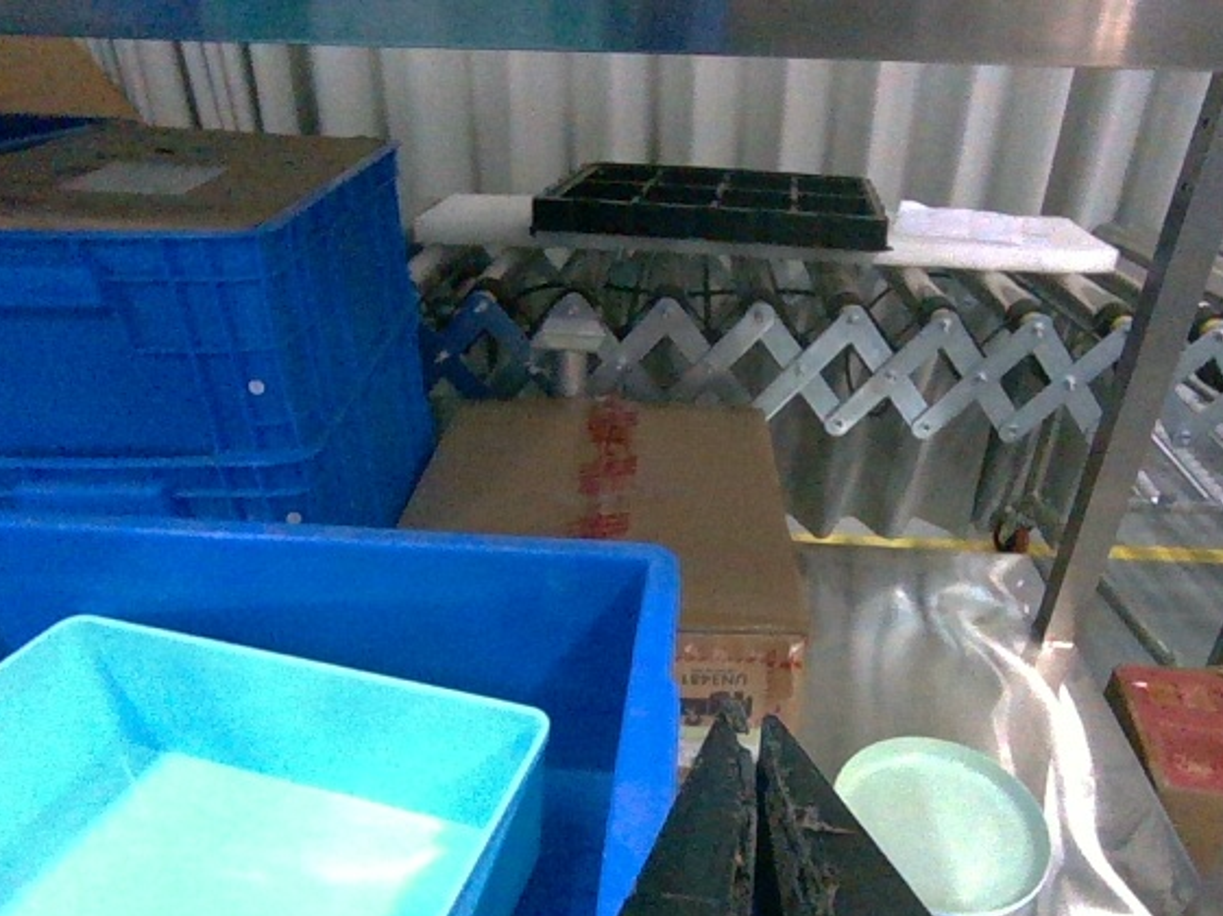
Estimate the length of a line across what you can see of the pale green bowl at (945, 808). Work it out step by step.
True size ≈ 18.1 cm
Opposite edges: (891, 739), (1022, 905)
Size in the image = √((1022 - 891)² + (905 - 739)²) = 211 px
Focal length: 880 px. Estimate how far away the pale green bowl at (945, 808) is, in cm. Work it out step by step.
Distance from the camera = focal length × true size / size in the image = 880 × 18.1 / 211 = 75.5 cm
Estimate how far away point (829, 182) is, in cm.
133.1
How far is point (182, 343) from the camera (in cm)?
59.9
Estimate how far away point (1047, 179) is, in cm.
151.0
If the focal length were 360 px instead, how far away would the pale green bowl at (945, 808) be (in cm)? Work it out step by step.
Distance from the camera = focal length × true size / size in the image = 360 × 18.1 / 211 = 30.9 cm
